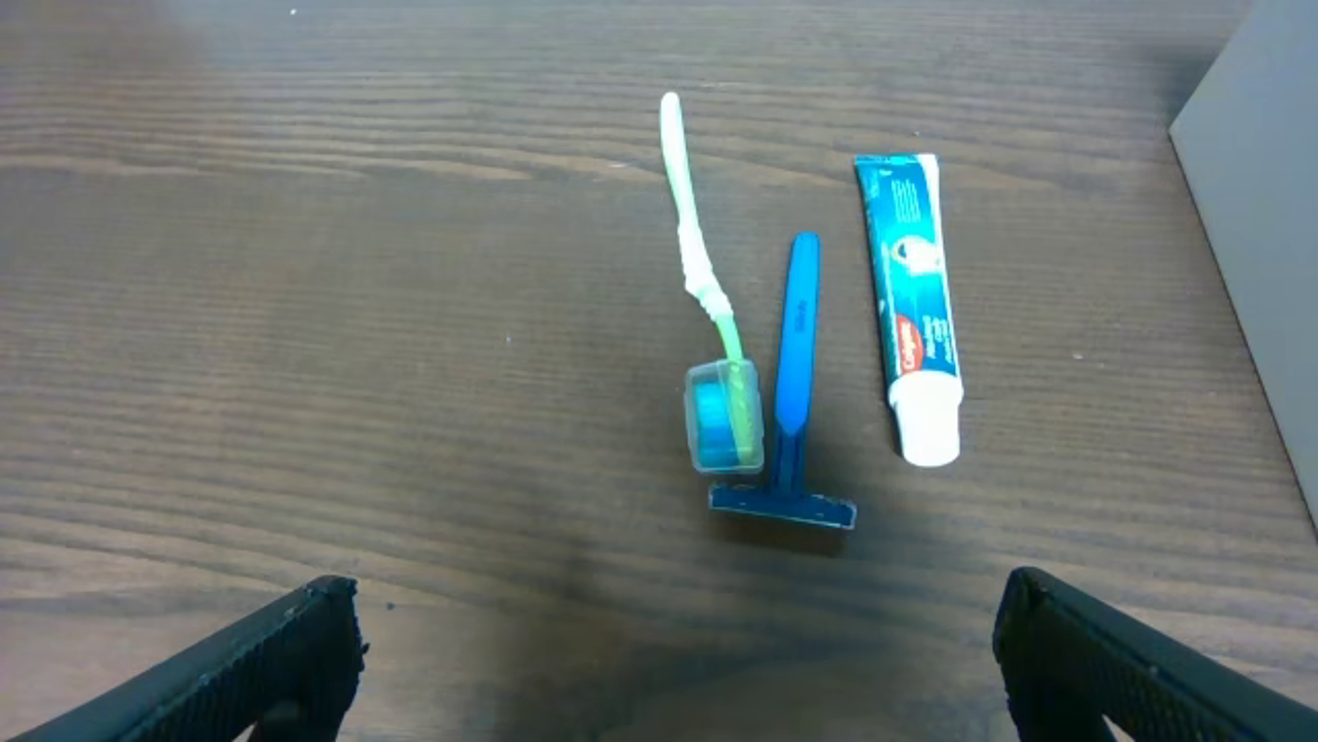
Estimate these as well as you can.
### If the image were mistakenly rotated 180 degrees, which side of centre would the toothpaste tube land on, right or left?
left

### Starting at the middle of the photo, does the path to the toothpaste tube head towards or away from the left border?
away from

